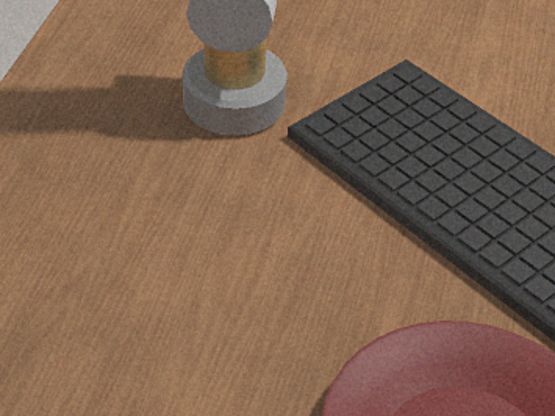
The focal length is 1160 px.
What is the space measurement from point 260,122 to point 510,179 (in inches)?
7.46

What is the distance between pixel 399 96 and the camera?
2.955ft

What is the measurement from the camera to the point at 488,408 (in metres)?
0.72

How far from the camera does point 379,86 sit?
0.91 m

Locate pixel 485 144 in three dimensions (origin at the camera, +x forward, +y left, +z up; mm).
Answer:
(865, -154, 47)

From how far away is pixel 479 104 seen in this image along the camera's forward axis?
36.37 inches

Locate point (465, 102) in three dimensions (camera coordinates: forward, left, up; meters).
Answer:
(0.903, -0.145, 0.082)

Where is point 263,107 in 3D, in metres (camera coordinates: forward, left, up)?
(0.871, 0.011, 0.076)

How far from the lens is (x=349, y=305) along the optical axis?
0.77 m

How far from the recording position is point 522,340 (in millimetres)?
733

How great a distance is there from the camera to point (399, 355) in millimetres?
728

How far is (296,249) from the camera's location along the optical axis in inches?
31.79

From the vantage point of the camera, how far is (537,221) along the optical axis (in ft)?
2.66

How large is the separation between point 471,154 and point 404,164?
52 mm
